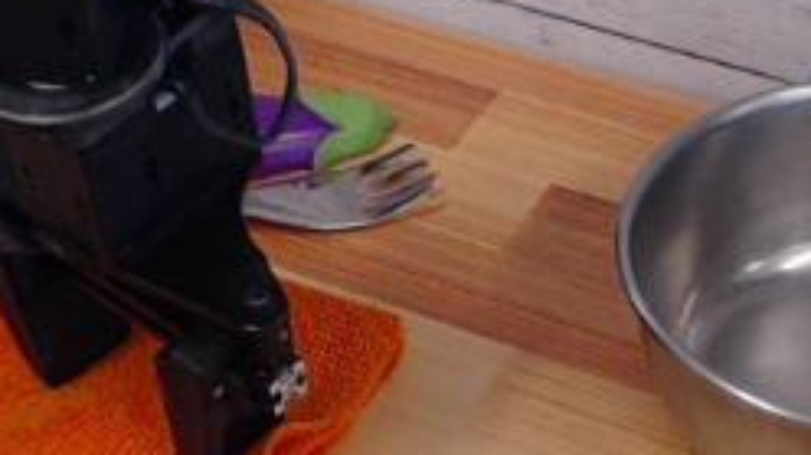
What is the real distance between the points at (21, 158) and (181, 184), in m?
0.034
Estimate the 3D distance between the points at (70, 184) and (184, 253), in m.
0.029
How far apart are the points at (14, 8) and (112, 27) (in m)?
0.019
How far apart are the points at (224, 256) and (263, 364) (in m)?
0.024
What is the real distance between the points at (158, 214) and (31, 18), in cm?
5.9
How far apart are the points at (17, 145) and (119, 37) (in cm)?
3.9
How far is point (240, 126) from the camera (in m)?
0.432
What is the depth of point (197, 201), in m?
0.432
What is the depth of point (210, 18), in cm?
40.7
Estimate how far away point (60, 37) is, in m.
0.380
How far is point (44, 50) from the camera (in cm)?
38.4
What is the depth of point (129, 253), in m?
0.422
